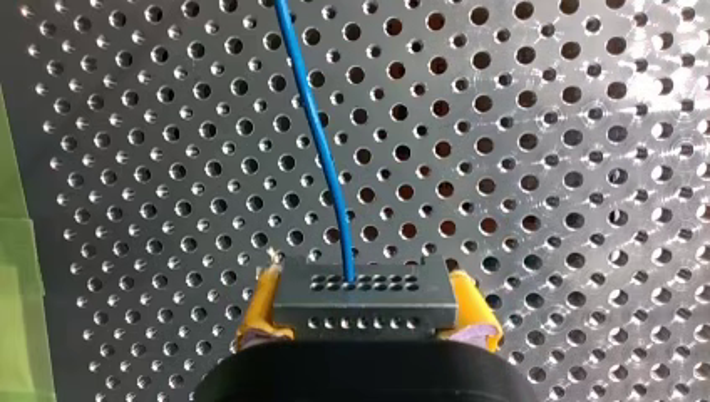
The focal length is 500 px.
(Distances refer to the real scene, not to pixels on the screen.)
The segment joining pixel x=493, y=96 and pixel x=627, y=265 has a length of 10.6 cm.
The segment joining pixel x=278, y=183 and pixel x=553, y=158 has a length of 13.8 cm.
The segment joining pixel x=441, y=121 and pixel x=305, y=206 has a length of 8.2 cm.
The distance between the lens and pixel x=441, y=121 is 24.7 cm.
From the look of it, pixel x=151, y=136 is 26.9 cm from the camera.
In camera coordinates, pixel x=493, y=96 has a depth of 24.2 cm.
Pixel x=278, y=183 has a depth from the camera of 26.4 cm.
